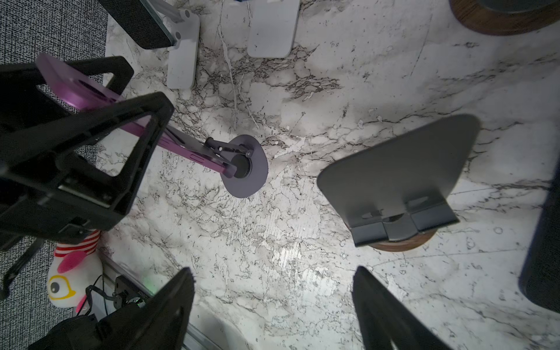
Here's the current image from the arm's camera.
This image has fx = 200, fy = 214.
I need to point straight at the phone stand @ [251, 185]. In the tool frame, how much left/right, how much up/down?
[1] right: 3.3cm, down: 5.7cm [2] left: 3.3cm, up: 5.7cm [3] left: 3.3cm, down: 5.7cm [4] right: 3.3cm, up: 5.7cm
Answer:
[3] left: 3.3cm, down: 5.7cm
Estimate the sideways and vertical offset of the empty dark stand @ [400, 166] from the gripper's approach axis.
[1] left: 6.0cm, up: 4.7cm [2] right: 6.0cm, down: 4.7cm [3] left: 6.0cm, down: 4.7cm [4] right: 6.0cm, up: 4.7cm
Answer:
[4] right: 6.0cm, up: 4.7cm
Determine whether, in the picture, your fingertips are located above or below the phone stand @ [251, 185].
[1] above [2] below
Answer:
[2] below
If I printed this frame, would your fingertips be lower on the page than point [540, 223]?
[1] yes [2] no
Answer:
[1] yes
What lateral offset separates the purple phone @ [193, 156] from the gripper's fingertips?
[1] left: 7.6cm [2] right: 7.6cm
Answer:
[1] left: 7.6cm
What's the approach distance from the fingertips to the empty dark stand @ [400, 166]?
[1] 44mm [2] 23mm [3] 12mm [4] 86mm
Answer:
[2] 23mm
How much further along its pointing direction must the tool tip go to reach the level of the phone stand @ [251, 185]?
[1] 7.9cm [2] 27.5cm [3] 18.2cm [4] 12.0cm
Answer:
[3] 18.2cm
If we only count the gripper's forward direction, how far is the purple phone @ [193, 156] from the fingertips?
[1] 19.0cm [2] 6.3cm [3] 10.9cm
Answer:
[3] 10.9cm
